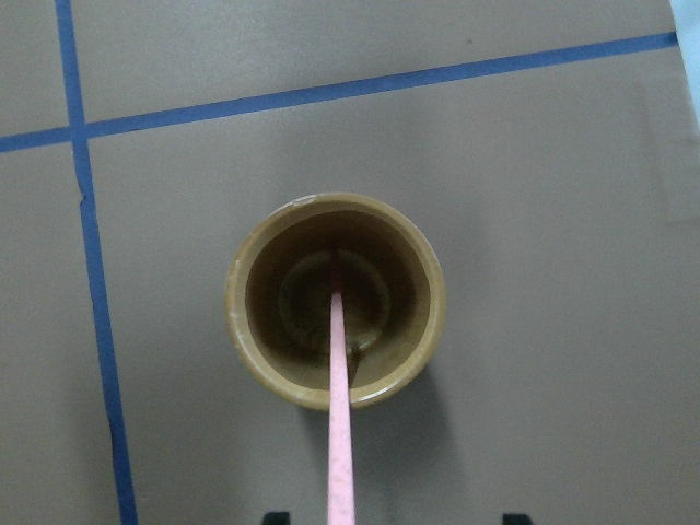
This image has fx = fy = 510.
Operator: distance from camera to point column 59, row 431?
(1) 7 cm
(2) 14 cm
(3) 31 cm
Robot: 3
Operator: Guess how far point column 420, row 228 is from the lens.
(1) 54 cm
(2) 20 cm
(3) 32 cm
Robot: 3
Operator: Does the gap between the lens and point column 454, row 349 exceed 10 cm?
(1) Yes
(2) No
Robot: 1
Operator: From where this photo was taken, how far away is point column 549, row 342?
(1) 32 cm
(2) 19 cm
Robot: 1
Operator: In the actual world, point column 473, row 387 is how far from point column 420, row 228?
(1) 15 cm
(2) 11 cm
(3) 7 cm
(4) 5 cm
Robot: 2
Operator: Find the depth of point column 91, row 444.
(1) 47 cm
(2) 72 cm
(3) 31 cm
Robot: 3
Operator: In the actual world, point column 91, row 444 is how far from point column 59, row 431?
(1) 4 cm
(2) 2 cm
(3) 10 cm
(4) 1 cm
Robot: 2
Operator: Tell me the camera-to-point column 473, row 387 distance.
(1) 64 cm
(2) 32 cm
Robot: 2
